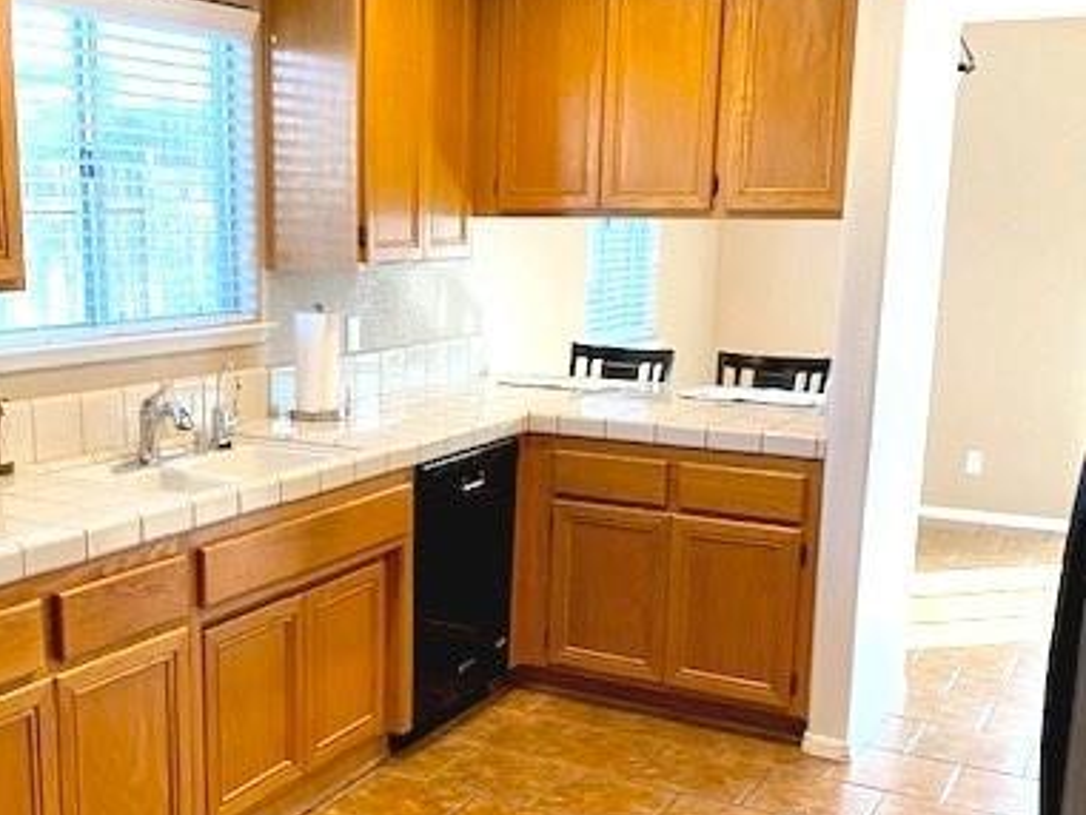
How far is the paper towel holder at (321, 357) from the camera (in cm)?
399.0
